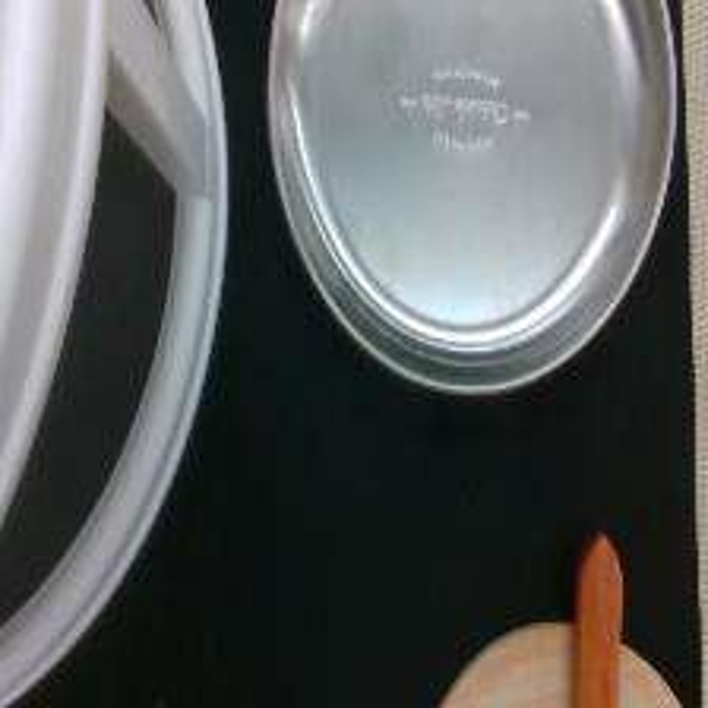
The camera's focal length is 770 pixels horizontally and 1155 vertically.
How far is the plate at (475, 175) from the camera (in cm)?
32.4
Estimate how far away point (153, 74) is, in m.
0.226
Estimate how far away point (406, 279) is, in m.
0.330
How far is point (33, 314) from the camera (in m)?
0.162
